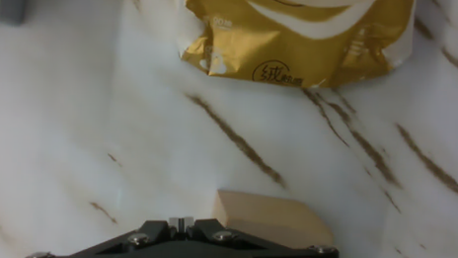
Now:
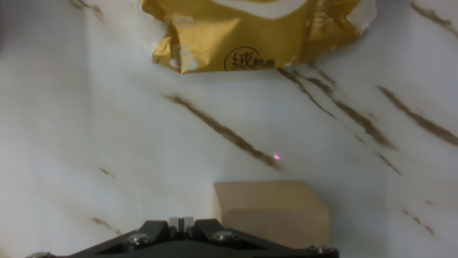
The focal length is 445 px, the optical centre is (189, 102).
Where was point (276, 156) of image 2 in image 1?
[284, 174]
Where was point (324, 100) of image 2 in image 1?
[341, 127]
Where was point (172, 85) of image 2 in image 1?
[195, 85]
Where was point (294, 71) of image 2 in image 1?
[317, 94]
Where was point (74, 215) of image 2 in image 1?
[74, 195]
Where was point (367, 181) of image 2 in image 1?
[368, 214]
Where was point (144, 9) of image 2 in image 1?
[187, 5]
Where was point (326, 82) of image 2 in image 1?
[346, 110]
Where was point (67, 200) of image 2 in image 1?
[70, 179]
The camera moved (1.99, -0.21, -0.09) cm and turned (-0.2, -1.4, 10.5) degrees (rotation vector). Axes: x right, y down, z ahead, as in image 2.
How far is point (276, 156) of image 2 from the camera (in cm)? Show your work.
Match in image 1: (284, 174)
Lens distortion: small
Without the rotation = (284, 174) rotated by (0.2, 1.4, -10.5) degrees = (307, 153)
Shift in x = 307 − 276 = 31 px
Pixels from centre = 307 − 189 = 118 px
Depth = (focal length × move right − pixels from centre × move ahead) ÷ shift = (445 × 1.99 − 118 × (-0.09)) ÷ 31 = (885.55 − (-10.62)) ÷ 31 = 896.17 ÷ 31 = 28.9 cm
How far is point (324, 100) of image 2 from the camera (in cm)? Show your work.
Match in image 1: (341, 127)
Lens distortion: small
Without the rotation = (341, 127) rotated by (0.2, 1.4, -10.5) degrees = (355, 96)
Shift in x = 355 − 324 = 31 px
Pixels from centre = 355 − 189 = 166 px
Depth = (focal length × move right − pixels from centre × move ahead) ÷ shift = (445 × 1.99 − 166 × (-0.09)) ÷ 31 = (885.55 − (-14.94)) ÷ 31 = 900.49 ÷ 31 = 29.0 cm
